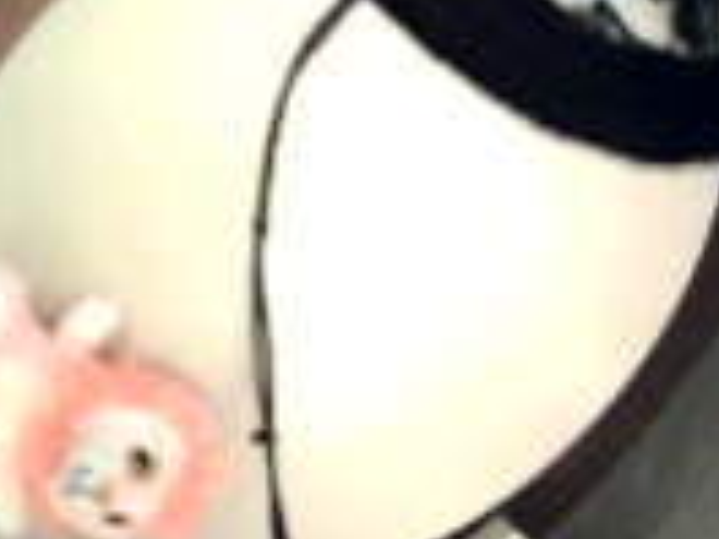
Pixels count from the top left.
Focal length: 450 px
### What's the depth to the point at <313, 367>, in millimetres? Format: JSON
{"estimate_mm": 264}

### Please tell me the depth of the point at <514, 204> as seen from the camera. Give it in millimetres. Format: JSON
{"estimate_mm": 282}

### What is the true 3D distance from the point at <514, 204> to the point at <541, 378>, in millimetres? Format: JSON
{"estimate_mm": 128}

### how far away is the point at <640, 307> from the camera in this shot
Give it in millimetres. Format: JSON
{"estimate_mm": 322}

